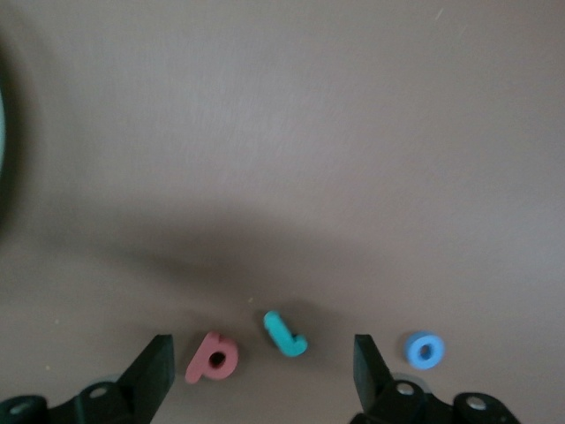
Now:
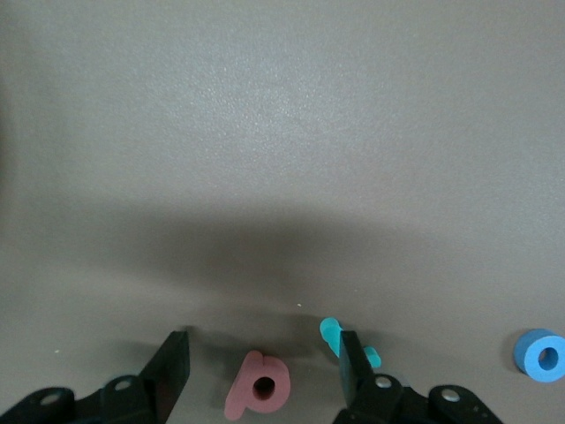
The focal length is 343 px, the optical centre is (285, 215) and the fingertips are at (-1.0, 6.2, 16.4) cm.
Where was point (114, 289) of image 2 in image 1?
[110, 277]
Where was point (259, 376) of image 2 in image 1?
[215, 351]
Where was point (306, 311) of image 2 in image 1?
[256, 304]
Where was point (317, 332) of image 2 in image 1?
[261, 321]
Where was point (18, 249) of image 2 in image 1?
[36, 240]
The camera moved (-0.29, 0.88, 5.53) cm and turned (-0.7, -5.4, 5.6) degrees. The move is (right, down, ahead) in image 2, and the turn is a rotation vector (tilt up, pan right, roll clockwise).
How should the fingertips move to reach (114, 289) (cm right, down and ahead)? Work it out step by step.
Match in image 1: (110, 277)
Lens distortion: small
With the camera's turn undone = (110, 277) rotated by (0.7, 5.4, -5.6) degrees = (156, 285)
Disparity in x = 156 - 114 = 42 px
Pixels from centre = 156 - 285 = -129 px
Depth = (focal length * move right - pixels from centre * move ahead) / disparity = (343 * (-0.29) - (-129) * 5.53) / 42 = (-99.47 - (-713.37)) / 42 = 613.9 / 42 = 14.6 cm
Right of the camera = (x - centre x) * depth / focal length = (114 - 285) * 14.6 / 343 = -7.3 cm
Down from the camera = (y - centre y) * depth / focal length = (289 - 215) * 14.6 / 343 = 3.1 cm
Offset = (right, down, depth) - fingertips = (-7.3, 3.1, 14.6) - (-1.0, 6.2, 16.4) = (-6.3, -3.1, -1.8) cm
Between the fingers? no
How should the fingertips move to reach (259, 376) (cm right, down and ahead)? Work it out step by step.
Match in image 1: (215, 351)
Lens distortion: small
With the camera's turn undone = (215, 351) rotated by (0.7, 5.4, -5.6) degrees = (261, 349)
Disparity in y = 349 - 376 = -27 px
Pixels from centre = 349 - 215 = 134 px
Depth = (focal length * move down - pixels from centre * move ahead) / disparity = (343 * 0.88 - 134 * 5.53) / (-27) = (301.84 - 741.02) / (-27) = -439.18 / (-27) = 16.3 cm
Right of the camera = (x - centre x) * depth / focal length = (259 - 285) * 16.3 / 343 = -1.2 cm
Down from the camera = (y - centre y) * depth / focal length = (376 - 215) * 16.3 / 343 = 7.7 cm
Offset = (right, down, depth) - fingertips = (-1.2, 7.7, 16.3) - (-1.0, 6.2, 16.4) = (-0.2, 1.5, -0.1) cm
Between the fingers? maybe
